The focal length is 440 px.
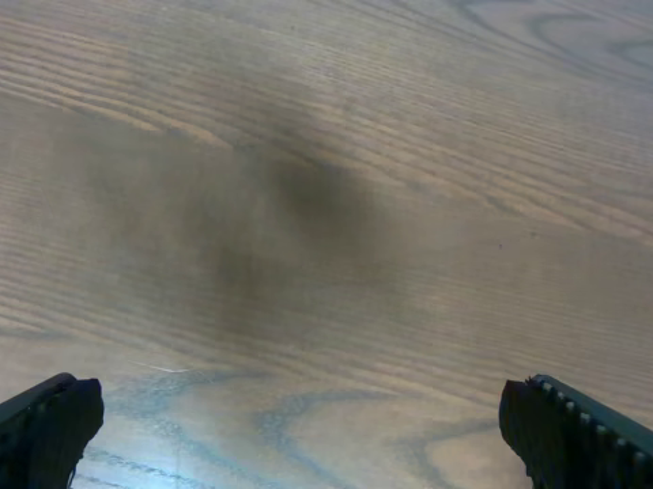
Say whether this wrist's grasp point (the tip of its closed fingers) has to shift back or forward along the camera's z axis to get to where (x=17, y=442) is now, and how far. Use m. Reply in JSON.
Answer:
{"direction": "back", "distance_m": 0.024}

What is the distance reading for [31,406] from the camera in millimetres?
75

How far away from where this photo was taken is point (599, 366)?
392 mm

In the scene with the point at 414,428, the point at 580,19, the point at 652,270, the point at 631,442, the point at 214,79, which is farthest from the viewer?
the point at 580,19

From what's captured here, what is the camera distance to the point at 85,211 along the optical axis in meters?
0.343

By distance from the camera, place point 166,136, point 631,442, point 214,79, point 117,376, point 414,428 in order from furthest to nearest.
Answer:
point 214,79 → point 166,136 → point 414,428 → point 117,376 → point 631,442

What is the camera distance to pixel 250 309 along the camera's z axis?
346 mm

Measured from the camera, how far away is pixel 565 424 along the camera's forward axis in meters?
0.083

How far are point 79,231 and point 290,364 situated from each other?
19.6 cm

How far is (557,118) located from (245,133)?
32.8 centimetres

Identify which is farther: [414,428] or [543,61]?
[543,61]

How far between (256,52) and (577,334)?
39.5 centimetres

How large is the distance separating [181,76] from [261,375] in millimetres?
277

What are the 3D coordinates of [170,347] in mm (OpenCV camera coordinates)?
(-117, 77, 325)

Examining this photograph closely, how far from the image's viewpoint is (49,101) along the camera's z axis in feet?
1.206

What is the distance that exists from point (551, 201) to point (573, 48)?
20.9cm

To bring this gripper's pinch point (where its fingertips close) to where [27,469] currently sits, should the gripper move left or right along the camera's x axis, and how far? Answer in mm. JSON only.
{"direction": "left", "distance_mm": 48}

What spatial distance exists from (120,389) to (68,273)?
0.096 m

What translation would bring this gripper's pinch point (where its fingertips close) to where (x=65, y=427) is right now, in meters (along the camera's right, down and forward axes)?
(-0.047, 0.003, -0.010)

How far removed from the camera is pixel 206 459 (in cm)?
30.7

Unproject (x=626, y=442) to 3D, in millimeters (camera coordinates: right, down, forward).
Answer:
(45, 30, 69)

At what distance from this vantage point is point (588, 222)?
1.443 ft

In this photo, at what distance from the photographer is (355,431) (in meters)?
0.334

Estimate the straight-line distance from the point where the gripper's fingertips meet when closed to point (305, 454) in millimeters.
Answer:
257

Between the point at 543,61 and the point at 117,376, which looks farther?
the point at 543,61

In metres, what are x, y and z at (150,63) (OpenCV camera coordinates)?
(-0.163, -0.168, 0.400)

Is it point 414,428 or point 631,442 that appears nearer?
point 631,442
